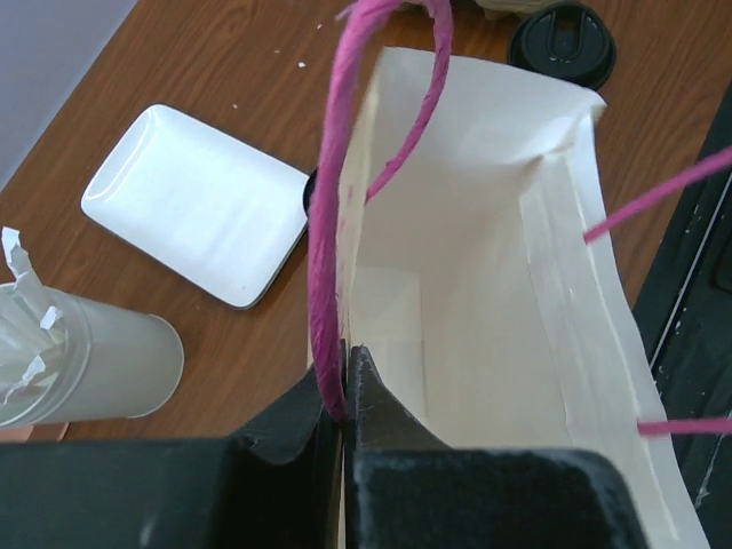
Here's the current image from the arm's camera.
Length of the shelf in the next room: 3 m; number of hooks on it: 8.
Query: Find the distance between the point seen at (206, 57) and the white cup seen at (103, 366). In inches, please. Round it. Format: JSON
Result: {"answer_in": 16}
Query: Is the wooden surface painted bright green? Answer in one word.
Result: No
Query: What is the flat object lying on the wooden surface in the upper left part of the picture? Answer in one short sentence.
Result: It is a white rectangular tray with rounded corners.
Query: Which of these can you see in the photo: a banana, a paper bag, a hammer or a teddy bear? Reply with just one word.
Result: Bag
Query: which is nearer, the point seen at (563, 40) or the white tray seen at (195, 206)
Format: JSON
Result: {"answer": "point seen at (563, 40)"}
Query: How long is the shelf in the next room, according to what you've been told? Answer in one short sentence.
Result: The shelf in the next room is 3 m long.
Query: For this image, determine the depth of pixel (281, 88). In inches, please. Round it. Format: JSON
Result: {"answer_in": 21}
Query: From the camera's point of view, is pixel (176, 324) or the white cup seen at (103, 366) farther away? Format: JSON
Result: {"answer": "pixel (176, 324)"}
